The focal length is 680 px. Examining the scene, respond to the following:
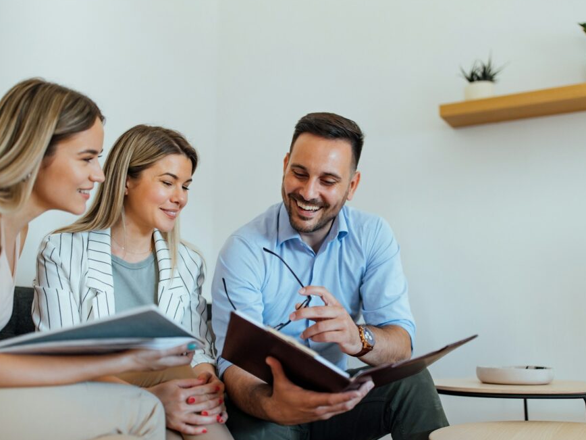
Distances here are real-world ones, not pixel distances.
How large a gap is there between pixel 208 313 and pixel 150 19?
1.41m

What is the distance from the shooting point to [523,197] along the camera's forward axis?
2.74 meters

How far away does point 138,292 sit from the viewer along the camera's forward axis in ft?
6.08

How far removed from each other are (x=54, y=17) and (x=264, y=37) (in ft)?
4.01

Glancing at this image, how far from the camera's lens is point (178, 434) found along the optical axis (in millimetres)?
1497

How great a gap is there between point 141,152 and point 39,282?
18.5 inches

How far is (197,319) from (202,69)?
1811 mm

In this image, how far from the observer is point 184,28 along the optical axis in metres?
3.23

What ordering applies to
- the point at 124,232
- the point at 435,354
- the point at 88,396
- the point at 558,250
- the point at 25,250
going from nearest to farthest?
the point at 88,396
the point at 435,354
the point at 124,232
the point at 25,250
the point at 558,250

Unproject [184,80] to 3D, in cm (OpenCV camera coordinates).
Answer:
(-52, -67, 323)

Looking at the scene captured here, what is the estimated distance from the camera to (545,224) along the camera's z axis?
8.85ft

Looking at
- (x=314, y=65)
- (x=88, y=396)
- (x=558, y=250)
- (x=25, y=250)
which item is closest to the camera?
(x=88, y=396)

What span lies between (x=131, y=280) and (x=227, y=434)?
55 centimetres

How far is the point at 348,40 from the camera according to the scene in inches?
126

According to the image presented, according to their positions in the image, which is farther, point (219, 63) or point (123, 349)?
point (219, 63)

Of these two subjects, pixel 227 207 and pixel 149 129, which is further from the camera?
pixel 227 207

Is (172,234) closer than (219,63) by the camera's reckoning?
Yes

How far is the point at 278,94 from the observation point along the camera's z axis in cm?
333

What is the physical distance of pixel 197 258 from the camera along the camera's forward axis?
201cm

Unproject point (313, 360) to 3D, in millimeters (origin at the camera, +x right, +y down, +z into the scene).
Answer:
(35, 240, 1160)

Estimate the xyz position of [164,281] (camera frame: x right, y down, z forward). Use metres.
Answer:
(-0.35, 0.17, 1.85)

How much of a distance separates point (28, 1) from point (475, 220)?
1894 millimetres

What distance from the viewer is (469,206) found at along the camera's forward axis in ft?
9.30
